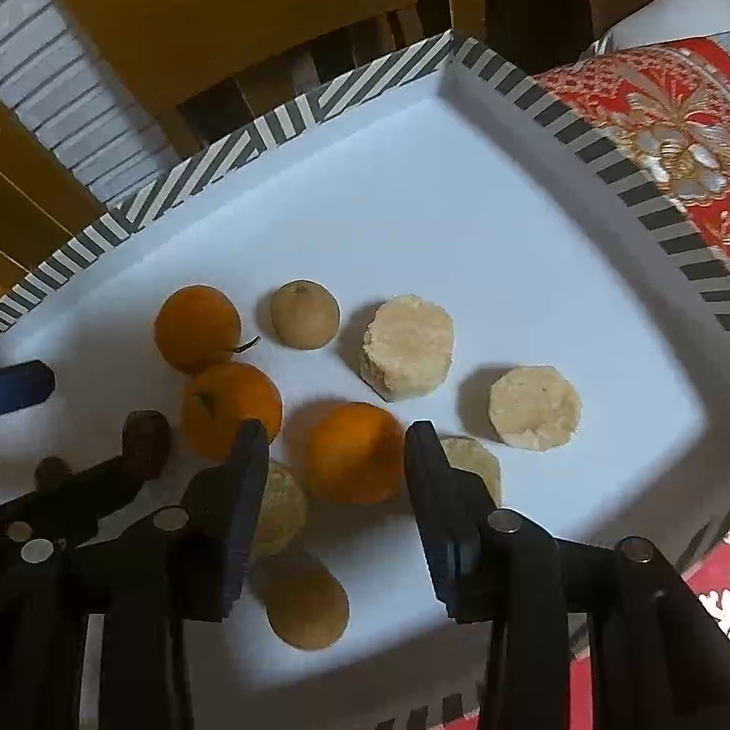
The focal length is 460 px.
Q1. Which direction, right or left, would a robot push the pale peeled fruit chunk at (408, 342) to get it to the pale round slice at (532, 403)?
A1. right

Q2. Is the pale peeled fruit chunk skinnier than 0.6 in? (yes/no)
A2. no

